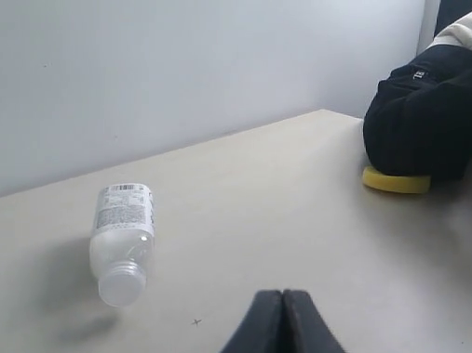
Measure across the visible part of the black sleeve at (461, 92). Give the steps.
True size ≈ 20.1 cm
Edge pixels: (461, 47), (461, 176)
Size in the image = 176 - 47 = 129 px
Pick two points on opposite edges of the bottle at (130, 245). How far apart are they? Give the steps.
True size ≈ 6.0 cm
Edge pixels: (90, 241), (153, 248)
Size in the image = sqrt((153 - 90)^2 + (248 - 241)^2) = 63 px
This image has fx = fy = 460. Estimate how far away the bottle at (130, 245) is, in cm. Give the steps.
Distance from the camera = focal length * true size / size in the image = 460 * 6.0 / 63 = 43.8 cm
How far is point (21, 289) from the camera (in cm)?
45.8
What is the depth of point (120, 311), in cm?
43.5
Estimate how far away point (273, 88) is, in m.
0.981
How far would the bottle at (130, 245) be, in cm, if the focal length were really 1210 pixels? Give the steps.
Distance from the camera = focal length * true size / size in the image = 1210 * 6.0 / 63 = 115.2 cm
